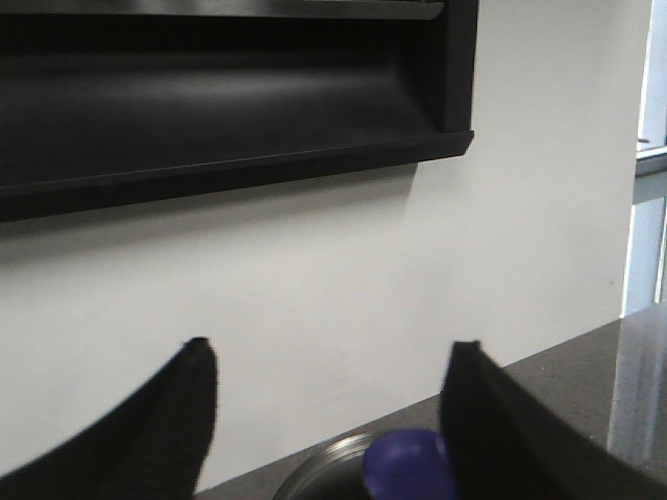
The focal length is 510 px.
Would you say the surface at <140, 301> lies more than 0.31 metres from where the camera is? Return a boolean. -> True
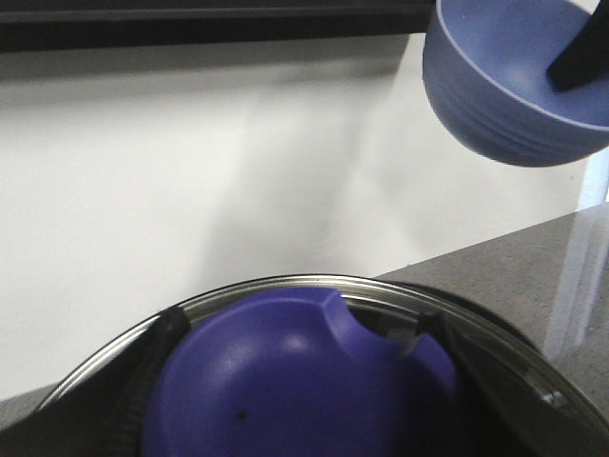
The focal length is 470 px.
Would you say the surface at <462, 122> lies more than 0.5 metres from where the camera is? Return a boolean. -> False
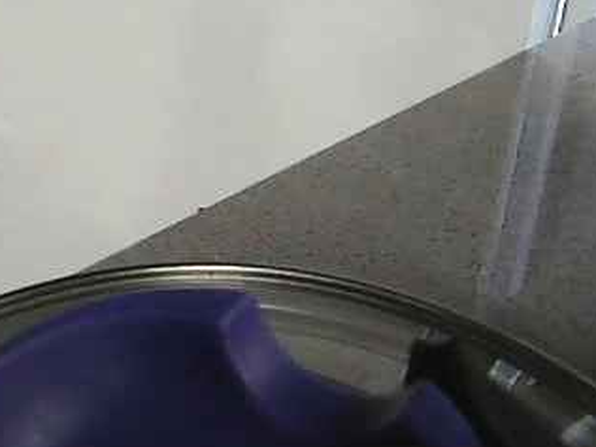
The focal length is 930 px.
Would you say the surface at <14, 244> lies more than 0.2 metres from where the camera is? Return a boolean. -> True
